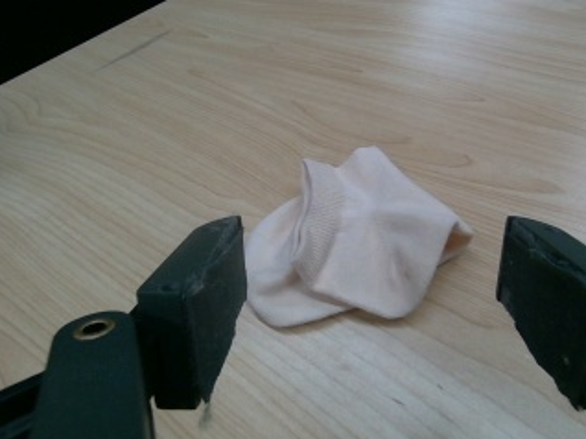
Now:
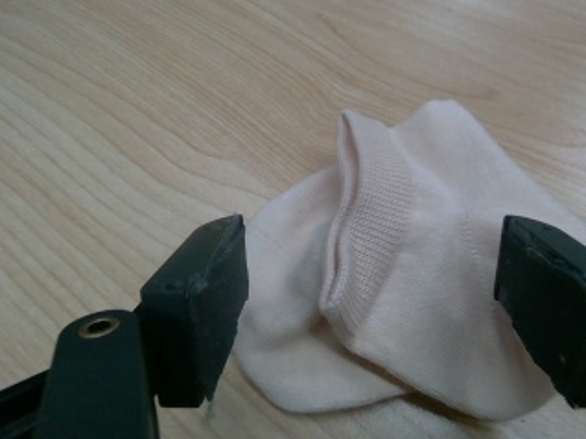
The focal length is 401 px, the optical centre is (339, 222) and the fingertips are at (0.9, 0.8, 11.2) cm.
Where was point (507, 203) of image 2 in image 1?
[400, 200]
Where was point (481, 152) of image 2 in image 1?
[388, 173]
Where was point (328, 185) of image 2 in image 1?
[298, 204]
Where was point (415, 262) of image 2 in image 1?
[347, 237]
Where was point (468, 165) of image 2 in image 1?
[380, 181]
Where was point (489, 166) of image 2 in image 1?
[391, 181]
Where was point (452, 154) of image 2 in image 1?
[370, 177]
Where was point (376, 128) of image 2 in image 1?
[325, 168]
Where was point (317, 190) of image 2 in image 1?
[293, 209]
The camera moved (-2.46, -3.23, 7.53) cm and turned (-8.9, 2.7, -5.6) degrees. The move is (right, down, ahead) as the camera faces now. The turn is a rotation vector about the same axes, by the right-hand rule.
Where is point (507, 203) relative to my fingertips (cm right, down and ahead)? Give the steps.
In image 1: (400, 200)
Lens distortion: small
With the camera's turn undone = (400, 200) rotated by (8.9, -2.7, 5.6) degrees = (387, 142)
Parallax in x = 387 - 507 = -120 px
Pixels from centre = 387 - 339 = 48 px
Depth = (focal length · move right - pixels from centre · move ahead) / parallax = (401 · (-2.46) - 48 · 7.53) / (-120) = (-986.46 - 361.44) / (-120) = -1347.9 / (-120) = 11.2 cm
Right of the camera = (x - centre x) · depth / focal length = (507 - 339) · 11.2 / 401 = 4.7 cm
Down from the camera = (y - centre y) · depth / focal length = (203 - 222) · 11.2 / 401 = -0.5 cm
Offset = (right, down, depth) - fingertips = (4.7, -0.5, 11.2) - (0.9, 0.8, 11.2) = (3.8, -1.3, 0.0) cm
Between the fingers? maybe
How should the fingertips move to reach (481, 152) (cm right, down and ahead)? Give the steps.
In image 1: (388, 173)
Lens distortion: small
With the camera's turn undone = (388, 173) rotated by (8.9, -2.7, 5.6) degrees = (378, 113)
Parallax in x = 378 - 481 = -103 px
Pixels from centre = 378 - 339 = 39 px
Depth = (focal length · move right - pixels from centre · move ahead) / parallax = (401 · (-2.46) - 39 · 7.53) / (-103) = (-986.46 - 293.67) / (-103) = -1280.13 / (-103) = 12.4 cm
Right of the camera = (x - centre x) · depth / focal length = (481 - 339) · 12.4 / 401 = 4.4 cm
Down from the camera = (y - centre y) · depth / focal length = (152 - 222) · 12.4 / 401 = -2.2 cm
Offset = (right, down, depth) - fingertips = (4.4, -2.2, 12.4) - (0.9, 0.8, 11.2) = (3.5, -3.0, 1.2) cm
Between the fingers? no
